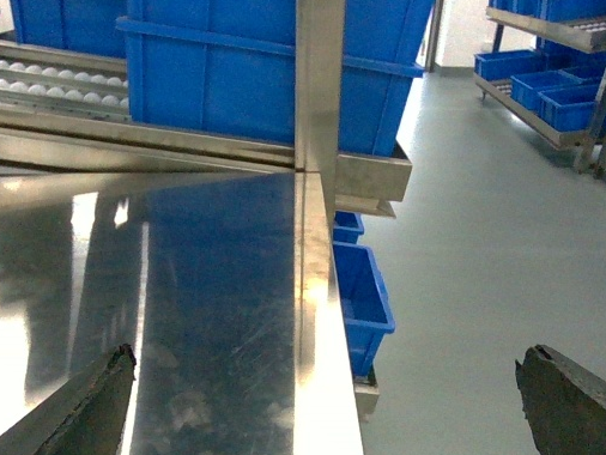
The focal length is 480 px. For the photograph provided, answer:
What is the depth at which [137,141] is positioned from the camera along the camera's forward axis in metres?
0.776

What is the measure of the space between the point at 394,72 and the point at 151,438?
25.31 inches

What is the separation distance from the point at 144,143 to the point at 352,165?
0.347 m

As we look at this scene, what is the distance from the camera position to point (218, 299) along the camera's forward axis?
1.516 feet

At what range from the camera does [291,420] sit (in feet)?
1.106

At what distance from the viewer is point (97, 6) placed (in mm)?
1150

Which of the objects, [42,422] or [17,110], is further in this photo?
[17,110]

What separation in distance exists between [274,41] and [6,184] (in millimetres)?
463

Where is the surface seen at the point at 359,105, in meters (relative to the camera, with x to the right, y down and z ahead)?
(0.092, -0.199, 0.799)

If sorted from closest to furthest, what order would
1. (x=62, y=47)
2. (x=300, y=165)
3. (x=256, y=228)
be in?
(x=256, y=228) < (x=300, y=165) < (x=62, y=47)

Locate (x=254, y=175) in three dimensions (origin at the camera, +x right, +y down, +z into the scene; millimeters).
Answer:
(-77, -81, 747)

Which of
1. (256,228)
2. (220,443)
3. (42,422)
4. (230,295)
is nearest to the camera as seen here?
(42,422)

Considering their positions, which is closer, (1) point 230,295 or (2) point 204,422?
(2) point 204,422

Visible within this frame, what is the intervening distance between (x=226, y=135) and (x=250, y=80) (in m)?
0.096

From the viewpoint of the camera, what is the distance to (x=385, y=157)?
2.731 feet

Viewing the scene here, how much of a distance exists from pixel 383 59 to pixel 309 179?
0.735ft

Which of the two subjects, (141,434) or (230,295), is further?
(230,295)

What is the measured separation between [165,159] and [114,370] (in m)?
0.704

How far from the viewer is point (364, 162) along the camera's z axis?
0.814m

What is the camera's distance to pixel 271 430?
32.9 cm

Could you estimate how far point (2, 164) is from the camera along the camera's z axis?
0.756 metres

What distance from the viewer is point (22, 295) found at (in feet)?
1.504

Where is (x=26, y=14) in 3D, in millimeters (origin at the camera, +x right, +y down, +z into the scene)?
(-670, -517, 1147)
